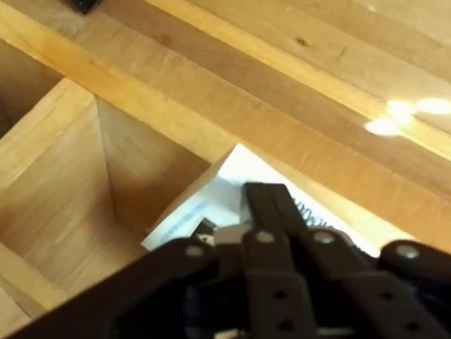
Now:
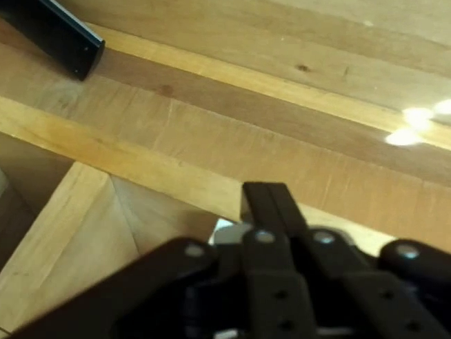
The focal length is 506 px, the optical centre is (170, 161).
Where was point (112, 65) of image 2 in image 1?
[116, 4]
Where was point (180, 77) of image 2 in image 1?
[181, 29]
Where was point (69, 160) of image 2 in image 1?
[58, 75]
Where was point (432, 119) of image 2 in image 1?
[413, 114]
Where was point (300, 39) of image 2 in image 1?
[304, 11]
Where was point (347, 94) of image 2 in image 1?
[338, 75]
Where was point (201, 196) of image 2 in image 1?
[179, 132]
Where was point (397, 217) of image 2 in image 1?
[361, 202]
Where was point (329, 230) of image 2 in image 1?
on the gripper
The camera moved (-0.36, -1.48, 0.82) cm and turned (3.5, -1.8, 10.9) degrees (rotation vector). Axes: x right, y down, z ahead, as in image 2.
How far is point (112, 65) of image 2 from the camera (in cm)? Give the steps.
Same point in image 1: (116, 4)
Lens distortion: small
Corrected for the turn = (116, 4) rotated by (-3.5, 1.8, -10.9) degrees = (107, 49)
Parallax in y = 49 - 65 = -16 px
Pixels from centre = 49 - 161 = -112 px
Depth = (focal length · move down - pixels from centre · move ahead) / parallax = (506 · (-1.48) - (-112) · 0.82) / (-16) = (-748.88 - (-91.84)) / (-16) = -657.04 / (-16) = 41.1 cm
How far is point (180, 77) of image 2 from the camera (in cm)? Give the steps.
Same point in image 1: (181, 29)
Lens distortion: small
Corrected for the turn = (181, 29) rotated by (-3.5, 1.8, -10.9) degrees = (175, 60)
Parallax in y = 60 - 77 = -17 px
Pixels from centre = 60 - 161 = -101 px
Depth = (focal length · move down - pixels from centre · move ahead) / parallax = (506 · (-1.48) - (-101) · 0.82) / (-17) = (-748.88 - (-82.82)) / (-17) = -666.06 / (-17) = 39.2 cm
